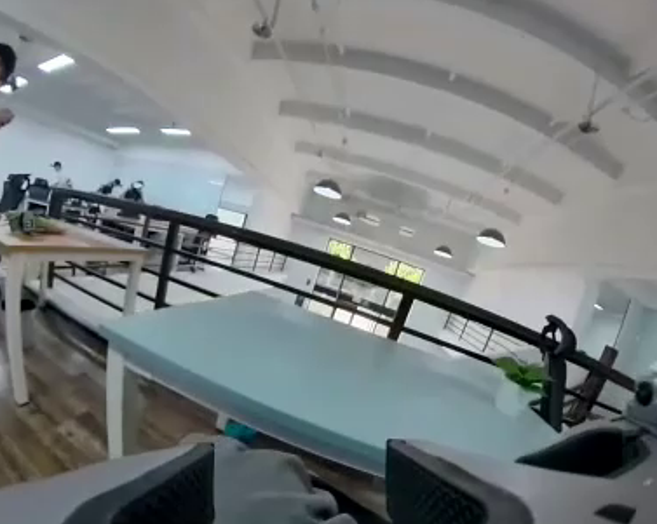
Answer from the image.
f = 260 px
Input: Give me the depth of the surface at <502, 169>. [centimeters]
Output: 429.3
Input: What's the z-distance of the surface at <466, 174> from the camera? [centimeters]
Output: 487.9
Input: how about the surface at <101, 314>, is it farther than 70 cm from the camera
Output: yes
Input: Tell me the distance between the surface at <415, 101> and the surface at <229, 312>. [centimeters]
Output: 424.5
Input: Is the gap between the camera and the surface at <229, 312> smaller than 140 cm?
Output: yes
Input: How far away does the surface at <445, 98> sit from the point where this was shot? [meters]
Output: 3.406
